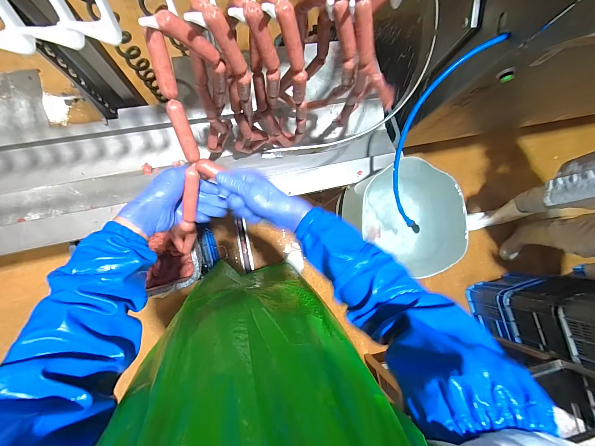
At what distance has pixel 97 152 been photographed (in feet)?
2.565

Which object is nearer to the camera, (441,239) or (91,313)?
(91,313)

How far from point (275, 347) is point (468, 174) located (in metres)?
1.627

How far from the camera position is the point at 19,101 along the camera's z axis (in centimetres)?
72.7

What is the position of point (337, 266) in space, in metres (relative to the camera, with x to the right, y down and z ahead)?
(0.055, 0.060, 0.385)

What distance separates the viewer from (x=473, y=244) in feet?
5.358

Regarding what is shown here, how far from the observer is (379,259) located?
1.243 feet

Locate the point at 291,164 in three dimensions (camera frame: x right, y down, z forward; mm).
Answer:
(-21, -185, 890)

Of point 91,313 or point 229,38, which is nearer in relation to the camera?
point 91,313

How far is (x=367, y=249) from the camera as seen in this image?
0.388 metres

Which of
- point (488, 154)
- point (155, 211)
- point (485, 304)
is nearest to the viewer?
point (155, 211)

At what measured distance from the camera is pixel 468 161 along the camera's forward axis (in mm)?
1541

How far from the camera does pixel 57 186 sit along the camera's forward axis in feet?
2.567

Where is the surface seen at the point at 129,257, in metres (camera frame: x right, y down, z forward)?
(-0.213, 0.043, 0.356)

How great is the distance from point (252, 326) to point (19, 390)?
0.220 meters

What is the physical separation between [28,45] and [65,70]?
33.6cm

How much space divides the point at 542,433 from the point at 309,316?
28.1 centimetres

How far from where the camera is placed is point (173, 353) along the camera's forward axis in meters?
0.340

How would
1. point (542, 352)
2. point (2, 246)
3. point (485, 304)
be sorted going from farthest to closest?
1. point (485, 304)
2. point (542, 352)
3. point (2, 246)

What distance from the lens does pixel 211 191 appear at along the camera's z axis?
0.484m

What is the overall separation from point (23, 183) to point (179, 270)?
1.580ft

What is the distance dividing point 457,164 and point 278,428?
1.660 metres

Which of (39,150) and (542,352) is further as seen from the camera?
(542,352)
